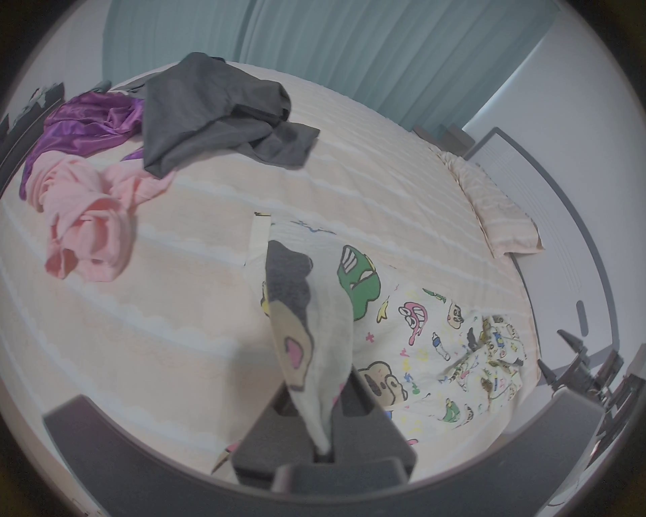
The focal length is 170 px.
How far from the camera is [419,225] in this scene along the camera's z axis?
0.305 meters

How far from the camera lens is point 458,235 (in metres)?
0.380

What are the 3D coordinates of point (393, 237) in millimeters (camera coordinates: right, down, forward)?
(109, -31, 253)

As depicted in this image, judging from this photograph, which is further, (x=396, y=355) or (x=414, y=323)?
(x=414, y=323)

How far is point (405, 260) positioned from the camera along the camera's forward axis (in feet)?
0.788

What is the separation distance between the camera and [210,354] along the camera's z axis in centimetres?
10.8

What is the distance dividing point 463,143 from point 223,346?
1714 millimetres

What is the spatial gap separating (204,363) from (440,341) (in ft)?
0.802

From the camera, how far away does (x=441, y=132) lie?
1140mm

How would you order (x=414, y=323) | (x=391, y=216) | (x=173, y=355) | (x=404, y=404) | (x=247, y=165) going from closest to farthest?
(x=173, y=355) → (x=404, y=404) → (x=414, y=323) → (x=247, y=165) → (x=391, y=216)

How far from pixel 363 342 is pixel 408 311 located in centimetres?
6.7

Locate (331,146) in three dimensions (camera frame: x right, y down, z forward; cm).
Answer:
(2.0, -22.7, 31.7)

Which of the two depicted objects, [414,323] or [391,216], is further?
[391,216]

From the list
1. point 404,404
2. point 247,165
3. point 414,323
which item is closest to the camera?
point 404,404

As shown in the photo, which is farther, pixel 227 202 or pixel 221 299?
pixel 227 202

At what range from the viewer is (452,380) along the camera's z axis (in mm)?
151

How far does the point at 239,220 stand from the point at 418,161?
2.241ft

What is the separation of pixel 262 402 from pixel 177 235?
0.164 metres

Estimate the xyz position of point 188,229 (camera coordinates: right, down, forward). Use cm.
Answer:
(-12.9, -2.8, 14.4)

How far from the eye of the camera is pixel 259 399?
0.106 meters

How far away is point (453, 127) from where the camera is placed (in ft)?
3.387

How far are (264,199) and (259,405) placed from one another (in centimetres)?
20.3

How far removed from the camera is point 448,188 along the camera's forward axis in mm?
559
